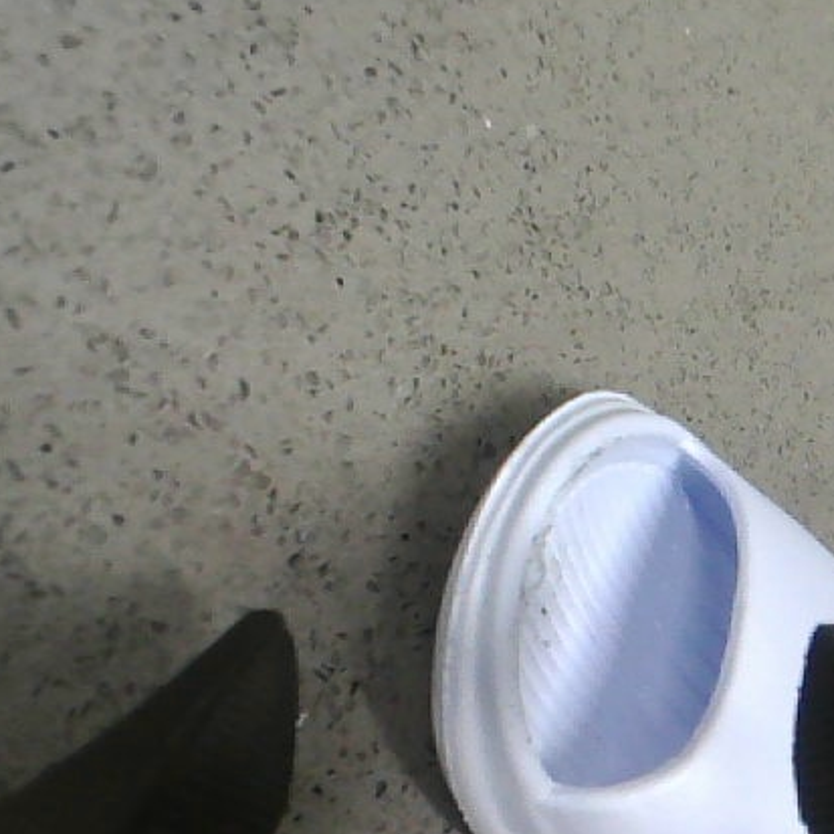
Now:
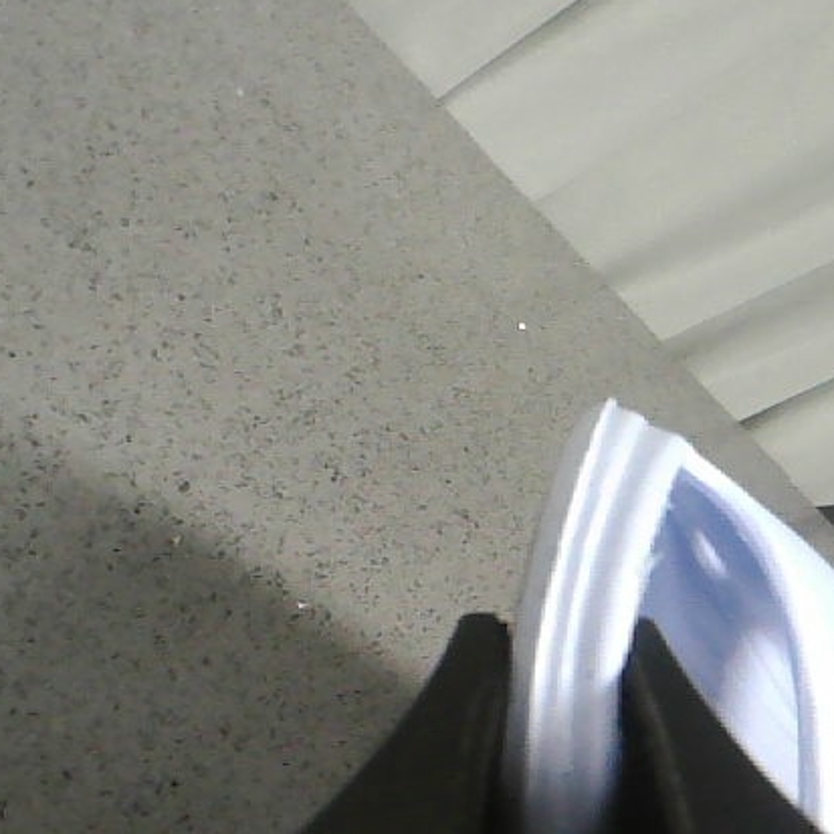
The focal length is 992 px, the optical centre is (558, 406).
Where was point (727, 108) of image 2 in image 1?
out of view
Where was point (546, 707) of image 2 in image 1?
moved
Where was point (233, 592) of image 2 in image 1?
hidden
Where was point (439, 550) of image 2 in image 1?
out of view
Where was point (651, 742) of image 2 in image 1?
on the gripper
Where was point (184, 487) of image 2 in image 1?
hidden
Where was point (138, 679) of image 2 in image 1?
hidden
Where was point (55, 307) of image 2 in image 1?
[716, 382]
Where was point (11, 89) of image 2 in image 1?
[724, 153]
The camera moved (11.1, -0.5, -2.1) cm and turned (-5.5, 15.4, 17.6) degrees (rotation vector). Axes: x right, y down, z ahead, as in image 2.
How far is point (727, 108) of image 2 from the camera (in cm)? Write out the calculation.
Match in image 1: out of view, so can't triangulate
Depth: about 58.0 cm
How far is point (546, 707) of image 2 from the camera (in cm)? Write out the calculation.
Match in image 1: it moved, so can't triangulate
Depth: about 9.3 cm
